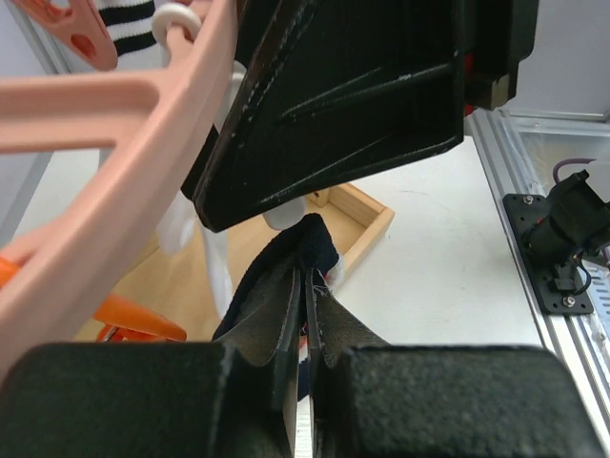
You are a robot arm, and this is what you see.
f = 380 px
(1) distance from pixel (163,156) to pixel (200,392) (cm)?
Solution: 5.5 centimeters.
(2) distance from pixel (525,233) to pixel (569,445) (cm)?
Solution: 61.0 centimeters.
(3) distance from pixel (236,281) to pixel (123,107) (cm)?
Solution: 42.1 centimeters.
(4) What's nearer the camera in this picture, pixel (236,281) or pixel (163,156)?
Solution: Pixel (163,156).
